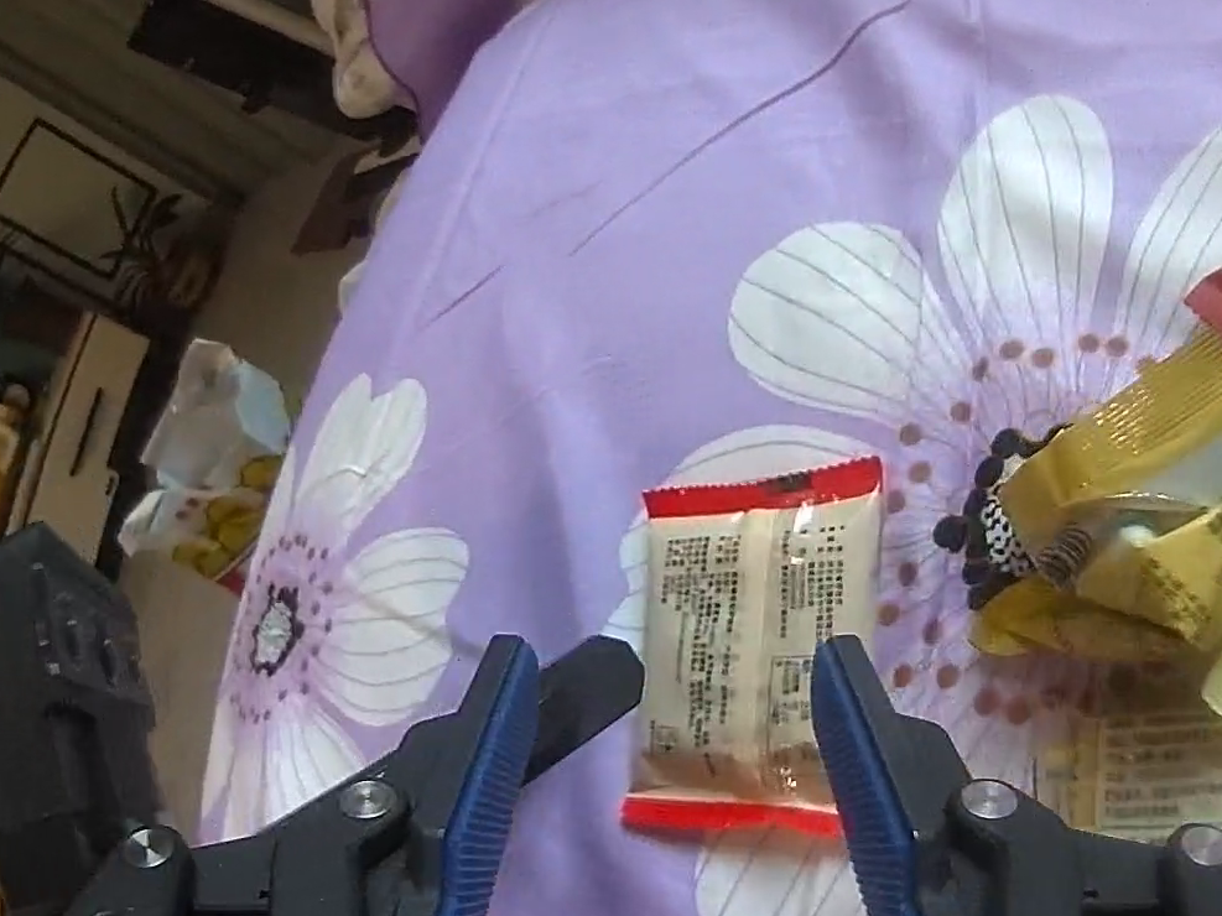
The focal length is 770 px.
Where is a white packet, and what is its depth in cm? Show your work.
Pixel: (763, 570)
Edge pixels: (740, 826), (764, 479)
Size in pixels = sqrt((764 - 740)**2 + (826 - 479)**2) = 348 px
Actual size ~ 9.3 cm
Depth = focal length * actual size / size in pixels = 770 * 9.3 / 348 = 20.6 cm
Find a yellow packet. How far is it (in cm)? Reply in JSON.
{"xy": [1142, 513], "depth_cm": 11.4}
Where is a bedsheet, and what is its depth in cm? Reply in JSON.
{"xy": [852, 5], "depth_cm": 24.8}
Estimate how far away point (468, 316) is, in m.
0.311
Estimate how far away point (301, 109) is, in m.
1.044
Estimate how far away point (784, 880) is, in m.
0.170
